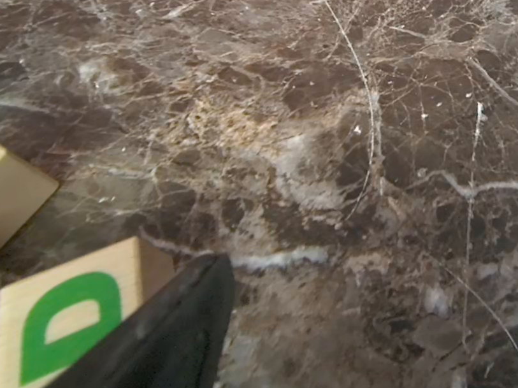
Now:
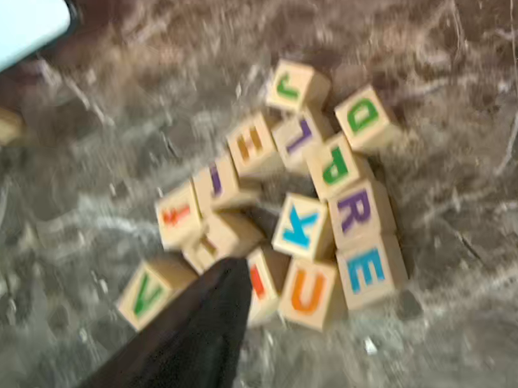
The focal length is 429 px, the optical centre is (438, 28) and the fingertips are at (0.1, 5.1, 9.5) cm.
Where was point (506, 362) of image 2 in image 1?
out of view
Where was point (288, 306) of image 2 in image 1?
out of view
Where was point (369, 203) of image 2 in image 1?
out of view
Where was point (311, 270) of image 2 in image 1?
out of view
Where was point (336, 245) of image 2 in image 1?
out of view
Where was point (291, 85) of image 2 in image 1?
out of view
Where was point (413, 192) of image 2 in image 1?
out of view
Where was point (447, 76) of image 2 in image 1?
[327, 244]
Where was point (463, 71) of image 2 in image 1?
[363, 241]
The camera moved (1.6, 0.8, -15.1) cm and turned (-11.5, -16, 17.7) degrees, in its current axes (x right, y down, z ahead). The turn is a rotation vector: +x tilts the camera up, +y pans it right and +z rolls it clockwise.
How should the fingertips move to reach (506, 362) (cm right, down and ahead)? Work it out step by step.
In image 1: out of view, so can't triangulate
Estimated depth ≈ 23.9 cm
Right of the camera ≈ 3.8 cm
Down from the camera ≈ 17.3 cm
Offset = (right, down, depth) − fingertips = (3.8, 17.3, 23.9) − (0.1, 5.1, 9.5) = (3.7, 12.2, 14.4) cm
Between the fingers? no
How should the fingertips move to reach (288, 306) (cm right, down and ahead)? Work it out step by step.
In image 1: out of view, so can't triangulate
Estimated depth ≈ 24.9 cm
Right of the camera ≈ -8.7 cm
Down from the camera ≈ 15.0 cm
Offset = (right, down, depth) − fingertips = (-8.7, 15.0, 24.9) − (0.1, 5.1, 9.5) = (-8.8, 9.9, 15.4) cm
Between the fingers? no
